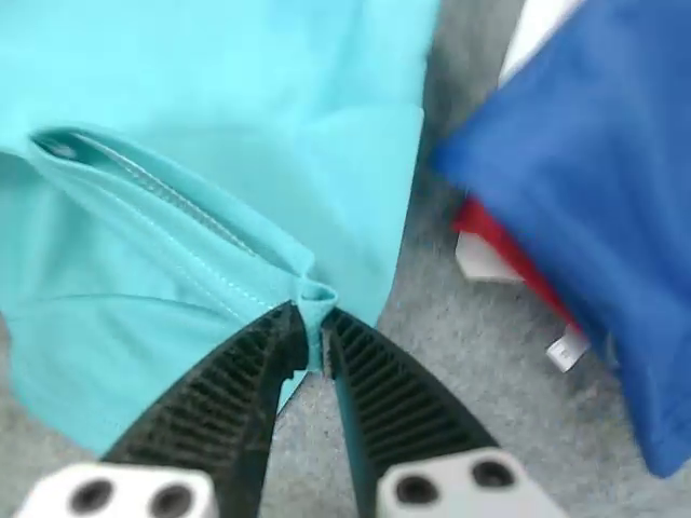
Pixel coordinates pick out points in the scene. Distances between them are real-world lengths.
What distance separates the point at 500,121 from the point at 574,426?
0.17 meters

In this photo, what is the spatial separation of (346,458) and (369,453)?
0.17 metres

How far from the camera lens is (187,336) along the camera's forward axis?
0.20 metres

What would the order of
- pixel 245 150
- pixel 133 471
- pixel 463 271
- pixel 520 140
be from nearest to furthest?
pixel 133 471 < pixel 520 140 < pixel 245 150 < pixel 463 271

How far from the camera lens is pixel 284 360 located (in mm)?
118

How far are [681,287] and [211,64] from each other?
0.636ft

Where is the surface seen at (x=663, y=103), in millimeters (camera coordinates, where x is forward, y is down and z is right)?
(176, -54, 116)

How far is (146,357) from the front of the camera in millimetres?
208

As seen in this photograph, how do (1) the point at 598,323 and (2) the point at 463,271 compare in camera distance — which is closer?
(1) the point at 598,323

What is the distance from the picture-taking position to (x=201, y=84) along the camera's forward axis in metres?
0.20

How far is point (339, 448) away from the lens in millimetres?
237

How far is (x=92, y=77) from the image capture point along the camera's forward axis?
197mm

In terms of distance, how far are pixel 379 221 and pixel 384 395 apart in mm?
83

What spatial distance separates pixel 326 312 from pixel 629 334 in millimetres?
103

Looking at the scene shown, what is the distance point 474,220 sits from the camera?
18.8 cm

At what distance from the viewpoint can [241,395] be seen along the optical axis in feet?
0.32

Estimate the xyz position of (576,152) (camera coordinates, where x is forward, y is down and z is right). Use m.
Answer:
(0.156, -0.032, 0.075)

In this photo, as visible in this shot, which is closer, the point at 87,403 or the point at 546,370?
the point at 87,403

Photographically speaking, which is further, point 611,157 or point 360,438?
point 611,157

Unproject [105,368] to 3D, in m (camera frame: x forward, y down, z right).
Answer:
(0.210, 0.049, -0.100)

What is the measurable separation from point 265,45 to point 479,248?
121 mm

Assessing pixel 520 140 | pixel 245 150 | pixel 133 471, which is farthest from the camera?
pixel 245 150

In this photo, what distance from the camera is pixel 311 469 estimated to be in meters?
0.24
